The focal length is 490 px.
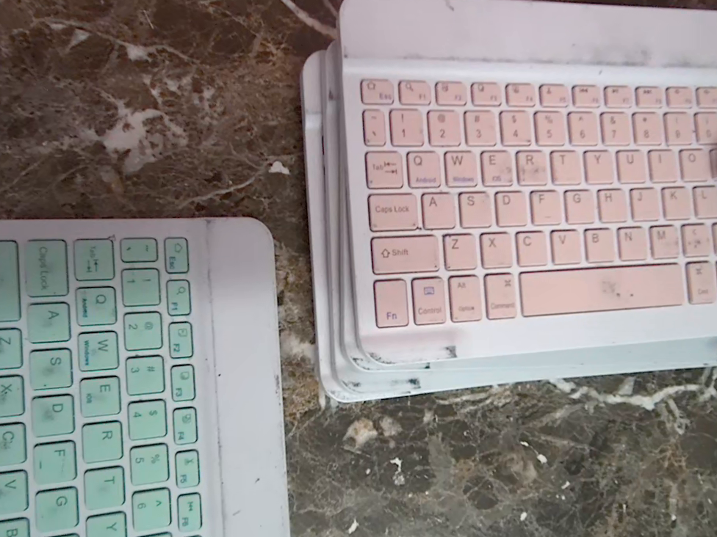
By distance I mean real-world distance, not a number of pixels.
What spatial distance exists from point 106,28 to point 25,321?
122 millimetres

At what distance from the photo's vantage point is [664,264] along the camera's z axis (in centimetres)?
23.7

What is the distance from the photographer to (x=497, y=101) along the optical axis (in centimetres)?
23.3

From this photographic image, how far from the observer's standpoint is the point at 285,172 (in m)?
0.24

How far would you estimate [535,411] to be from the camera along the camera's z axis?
10.00 inches

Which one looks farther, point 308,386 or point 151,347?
point 308,386

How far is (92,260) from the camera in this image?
203mm

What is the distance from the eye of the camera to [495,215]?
0.736 ft

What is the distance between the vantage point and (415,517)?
0.752 feet

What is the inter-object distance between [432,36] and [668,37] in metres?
0.13

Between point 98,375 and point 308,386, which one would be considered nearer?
point 98,375

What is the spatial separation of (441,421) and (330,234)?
0.10 m

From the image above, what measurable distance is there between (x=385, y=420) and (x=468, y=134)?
0.13 m

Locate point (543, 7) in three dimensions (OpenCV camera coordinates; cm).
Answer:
(8.8, -11.5, 24.4)

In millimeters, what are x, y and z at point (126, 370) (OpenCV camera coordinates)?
(-95, 40, 201)

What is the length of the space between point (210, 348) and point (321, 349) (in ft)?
0.15

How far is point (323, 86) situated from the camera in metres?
0.23

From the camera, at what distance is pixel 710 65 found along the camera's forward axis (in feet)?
0.86

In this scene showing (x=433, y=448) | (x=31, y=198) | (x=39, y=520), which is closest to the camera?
(x=39, y=520)

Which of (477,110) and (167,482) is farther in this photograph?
(477,110)

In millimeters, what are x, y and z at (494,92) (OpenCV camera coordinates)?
(62, -75, 233)

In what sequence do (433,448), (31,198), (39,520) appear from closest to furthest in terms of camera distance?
(39,520) → (31,198) → (433,448)

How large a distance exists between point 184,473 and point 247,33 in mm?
187
